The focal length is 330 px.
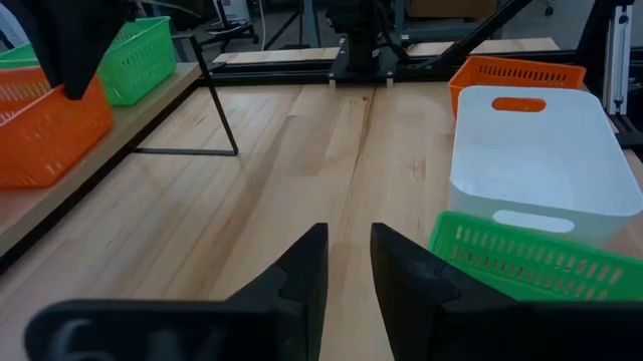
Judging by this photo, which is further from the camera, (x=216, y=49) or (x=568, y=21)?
(x=216, y=49)

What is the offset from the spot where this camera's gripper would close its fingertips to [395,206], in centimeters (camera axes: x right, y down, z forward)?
(7.4, 0.7, 27.6)

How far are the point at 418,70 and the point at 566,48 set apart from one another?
0.921 feet

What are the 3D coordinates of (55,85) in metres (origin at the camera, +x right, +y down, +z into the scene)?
(-0.197, -0.073, 0.237)

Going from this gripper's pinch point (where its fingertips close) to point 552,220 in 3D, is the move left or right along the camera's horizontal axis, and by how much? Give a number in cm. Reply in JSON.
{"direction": "right", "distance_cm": 17.6}

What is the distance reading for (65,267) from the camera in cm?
37.8

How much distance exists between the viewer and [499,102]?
405 mm

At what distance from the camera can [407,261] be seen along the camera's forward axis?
0.077 m

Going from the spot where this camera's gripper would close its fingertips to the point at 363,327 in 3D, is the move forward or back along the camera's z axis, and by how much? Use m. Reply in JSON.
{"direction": "forward", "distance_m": 0.175}

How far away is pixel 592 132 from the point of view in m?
0.334

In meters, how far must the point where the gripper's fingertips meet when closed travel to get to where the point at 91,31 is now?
0.245

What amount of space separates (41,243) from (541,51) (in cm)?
83.9

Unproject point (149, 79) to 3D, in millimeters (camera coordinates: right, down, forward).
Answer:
(-188, -113, 349)

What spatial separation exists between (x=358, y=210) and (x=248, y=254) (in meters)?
0.135

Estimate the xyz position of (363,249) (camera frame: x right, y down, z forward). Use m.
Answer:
(0.042, 0.069, 0.346)

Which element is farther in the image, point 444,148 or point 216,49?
point 216,49

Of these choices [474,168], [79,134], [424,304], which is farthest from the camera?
[474,168]

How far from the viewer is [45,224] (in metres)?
0.440

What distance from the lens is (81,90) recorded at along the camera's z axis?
0.244 metres

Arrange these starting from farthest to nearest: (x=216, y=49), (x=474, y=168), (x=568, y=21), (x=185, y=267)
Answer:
(x=216, y=49), (x=568, y=21), (x=474, y=168), (x=185, y=267)

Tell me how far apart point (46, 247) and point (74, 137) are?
23.5 centimetres

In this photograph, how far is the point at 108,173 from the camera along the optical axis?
1.674 ft

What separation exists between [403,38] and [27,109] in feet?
2.182

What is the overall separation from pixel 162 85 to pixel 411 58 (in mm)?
456

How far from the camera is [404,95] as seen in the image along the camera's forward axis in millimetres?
571

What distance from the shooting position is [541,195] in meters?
0.366

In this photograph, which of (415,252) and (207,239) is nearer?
(415,252)
